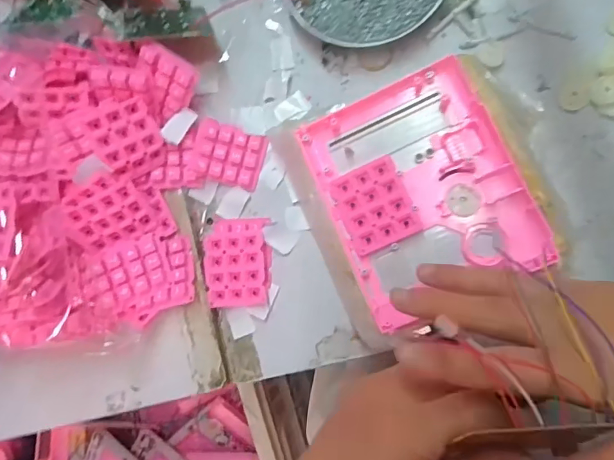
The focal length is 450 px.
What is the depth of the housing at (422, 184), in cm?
32.9
